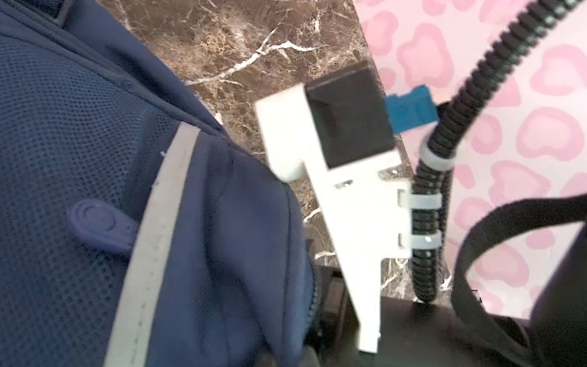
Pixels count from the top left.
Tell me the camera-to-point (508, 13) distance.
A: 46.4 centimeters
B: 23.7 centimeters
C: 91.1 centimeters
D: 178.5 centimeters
A
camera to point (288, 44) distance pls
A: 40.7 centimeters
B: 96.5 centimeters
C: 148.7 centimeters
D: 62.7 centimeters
A
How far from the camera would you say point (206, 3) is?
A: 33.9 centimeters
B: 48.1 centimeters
A
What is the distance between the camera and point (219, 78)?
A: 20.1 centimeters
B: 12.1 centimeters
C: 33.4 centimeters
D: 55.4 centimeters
C
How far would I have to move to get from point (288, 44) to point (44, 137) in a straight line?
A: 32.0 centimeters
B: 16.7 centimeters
A
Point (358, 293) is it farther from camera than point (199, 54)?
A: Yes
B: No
B
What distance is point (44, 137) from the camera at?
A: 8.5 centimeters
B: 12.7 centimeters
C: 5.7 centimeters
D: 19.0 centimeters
B
